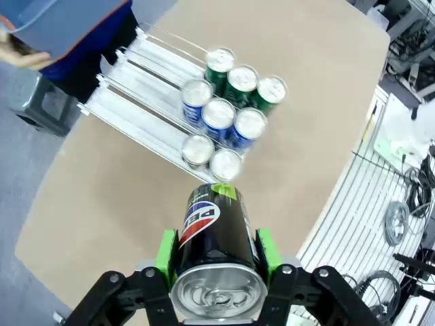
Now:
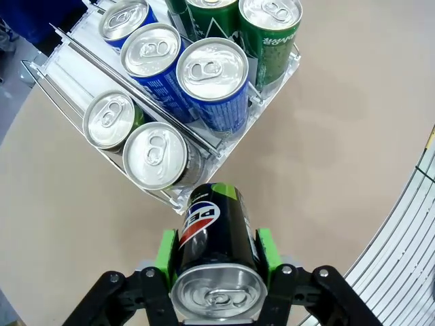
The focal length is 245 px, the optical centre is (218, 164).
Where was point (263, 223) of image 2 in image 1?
[266, 197]
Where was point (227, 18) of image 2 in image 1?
[249, 92]
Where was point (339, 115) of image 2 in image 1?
[301, 130]
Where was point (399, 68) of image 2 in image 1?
[337, 94]
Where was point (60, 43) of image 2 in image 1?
[99, 86]
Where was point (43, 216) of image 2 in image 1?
[109, 221]
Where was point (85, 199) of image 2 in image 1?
[148, 201]
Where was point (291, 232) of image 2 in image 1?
[282, 200]
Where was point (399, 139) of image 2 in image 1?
[338, 139]
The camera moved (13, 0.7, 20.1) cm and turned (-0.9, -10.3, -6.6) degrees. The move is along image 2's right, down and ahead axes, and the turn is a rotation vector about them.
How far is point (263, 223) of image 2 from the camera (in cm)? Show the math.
In image 1: (266, 197)
Lens distortion: small
Without the rotation = (266, 197) rotated by (0.9, 10.3, 6.6) degrees = (309, 203)
Disparity in x = 309 − 263 = 46 px
Pixels from centre = 309 − 218 = 91 px
Depth = (focal length × move right − pixels from centre × move ahead) ÷ disparity = (245 × 13 − 91 × 20.1) ÷ 46 = (3185 − 1829.1) ÷ 46 = 1355.9 ÷ 46 = 29.5 cm
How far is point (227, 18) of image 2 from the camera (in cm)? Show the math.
In image 1: (249, 92)
Lens distortion: too large to triangulate
Depth ≈ 18.5 cm
